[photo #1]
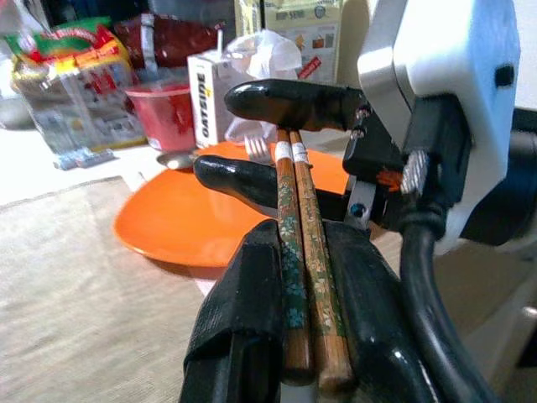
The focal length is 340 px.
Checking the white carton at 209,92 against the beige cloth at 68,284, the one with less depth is the beige cloth.
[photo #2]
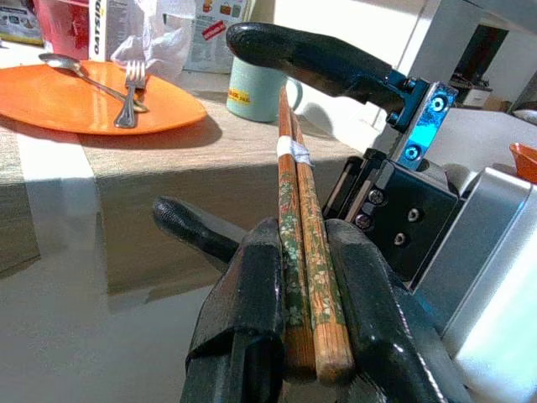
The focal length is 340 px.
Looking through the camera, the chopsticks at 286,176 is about one hundred twenty-six millimetres away.
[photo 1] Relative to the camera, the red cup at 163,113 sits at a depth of four hundred fifty-four millimetres.
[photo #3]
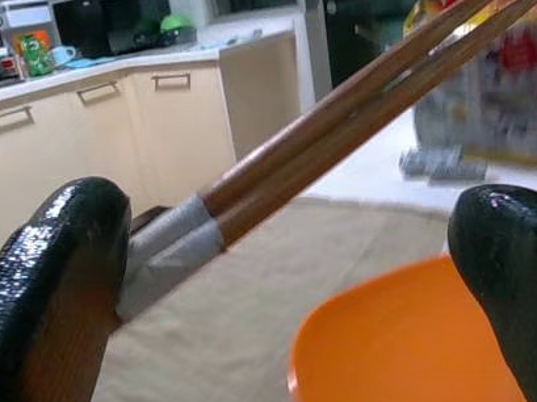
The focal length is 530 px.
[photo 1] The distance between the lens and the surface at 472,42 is seventy-one millimetres.
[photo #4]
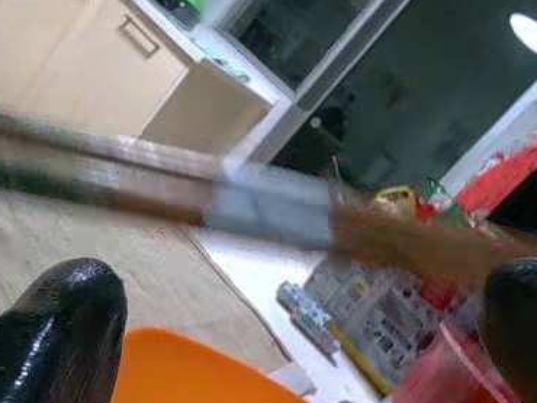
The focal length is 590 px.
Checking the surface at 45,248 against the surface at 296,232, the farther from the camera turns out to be the surface at 45,248.
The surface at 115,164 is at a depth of eighty-five millimetres.
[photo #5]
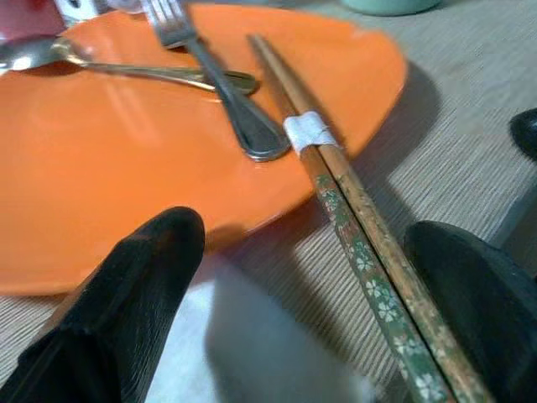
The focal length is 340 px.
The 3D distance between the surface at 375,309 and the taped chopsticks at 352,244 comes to eighteen millimetres.
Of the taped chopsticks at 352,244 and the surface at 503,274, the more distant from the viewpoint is the taped chopsticks at 352,244.
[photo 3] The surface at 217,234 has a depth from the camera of one hundred one millimetres.
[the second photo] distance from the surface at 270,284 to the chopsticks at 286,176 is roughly sixty-seven millimetres
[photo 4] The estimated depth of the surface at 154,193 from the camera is eighty-seven millimetres.
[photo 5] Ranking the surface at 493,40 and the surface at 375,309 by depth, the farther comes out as the surface at 493,40.
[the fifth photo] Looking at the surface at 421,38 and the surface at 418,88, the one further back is the surface at 421,38.
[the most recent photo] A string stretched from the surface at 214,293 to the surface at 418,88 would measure one hundred forty-seven millimetres.
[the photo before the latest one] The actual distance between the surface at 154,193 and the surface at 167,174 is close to four millimetres.
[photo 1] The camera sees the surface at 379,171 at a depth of one hundred twenty-five millimetres.
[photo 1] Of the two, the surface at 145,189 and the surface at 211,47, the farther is the surface at 211,47.
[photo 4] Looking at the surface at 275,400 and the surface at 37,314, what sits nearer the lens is the surface at 37,314.
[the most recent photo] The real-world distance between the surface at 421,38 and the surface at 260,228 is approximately one hundred eighty-two millimetres.
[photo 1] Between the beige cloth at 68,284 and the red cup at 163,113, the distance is two hundred seventy-two millimetres.
